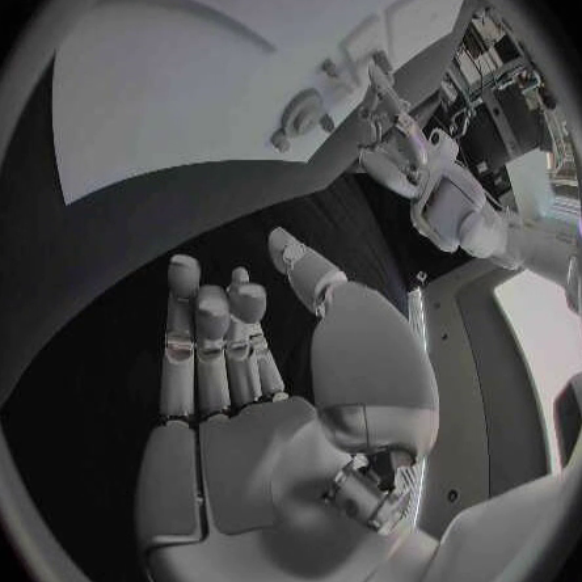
From the lens, the surface at 266,197 is about 38.6 cm away.
Measured point to point, the surface at 266,197 and the surface at 195,156 are 25.7 cm apart.
The surface at 195,156 sits 14.1 cm from the camera.
distance from the surface at 231,112 to the surface at 185,210 is roughly 12.5 cm
The surface at 275,169 sits deeper in the scene than the surface at 185,210, by 10.0 cm.
As far as I can tell, the surface at 150,167 is 10.7 cm from the camera.
